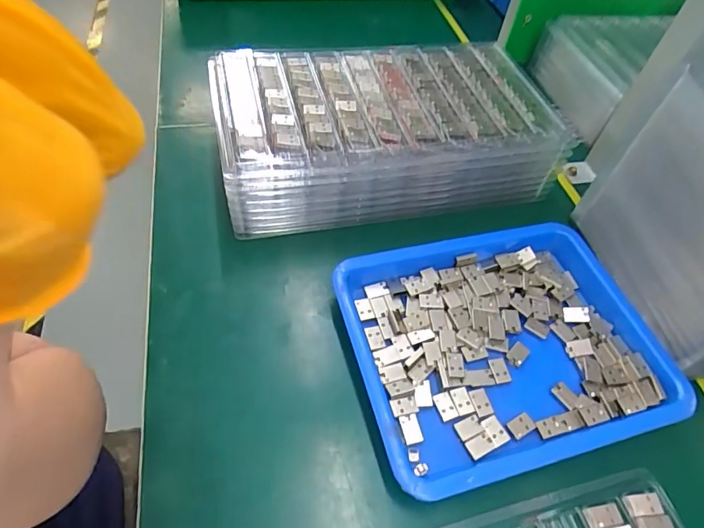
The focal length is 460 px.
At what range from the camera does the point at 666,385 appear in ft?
1.028

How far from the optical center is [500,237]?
378mm

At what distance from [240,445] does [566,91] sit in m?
0.608

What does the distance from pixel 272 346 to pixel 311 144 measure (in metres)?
0.156

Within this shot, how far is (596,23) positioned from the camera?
0.537 meters

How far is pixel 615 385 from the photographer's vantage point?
32.1cm

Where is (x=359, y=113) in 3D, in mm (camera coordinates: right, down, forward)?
(6, -126, 386)

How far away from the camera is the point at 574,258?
386mm

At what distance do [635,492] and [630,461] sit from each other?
23 millimetres

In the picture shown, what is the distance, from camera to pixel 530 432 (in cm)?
30.1

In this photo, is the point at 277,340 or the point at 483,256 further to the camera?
the point at 483,256

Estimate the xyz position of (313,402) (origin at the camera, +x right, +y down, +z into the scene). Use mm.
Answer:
(-26, 94, 315)

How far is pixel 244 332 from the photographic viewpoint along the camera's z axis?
33.5 cm

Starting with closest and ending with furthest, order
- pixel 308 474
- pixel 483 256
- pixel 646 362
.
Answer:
pixel 308 474, pixel 646 362, pixel 483 256

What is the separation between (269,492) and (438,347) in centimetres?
14.5

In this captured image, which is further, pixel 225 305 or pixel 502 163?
pixel 502 163

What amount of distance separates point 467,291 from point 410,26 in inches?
18.99

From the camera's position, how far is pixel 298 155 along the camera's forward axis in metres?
0.351

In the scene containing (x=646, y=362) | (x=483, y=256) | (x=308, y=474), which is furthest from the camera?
(x=483, y=256)

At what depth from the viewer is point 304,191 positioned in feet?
1.182

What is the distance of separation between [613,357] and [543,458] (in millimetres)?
107

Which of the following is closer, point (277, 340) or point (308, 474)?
point (308, 474)

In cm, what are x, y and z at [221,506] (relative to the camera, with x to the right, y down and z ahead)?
(-7.7, 14.4, 27.3)
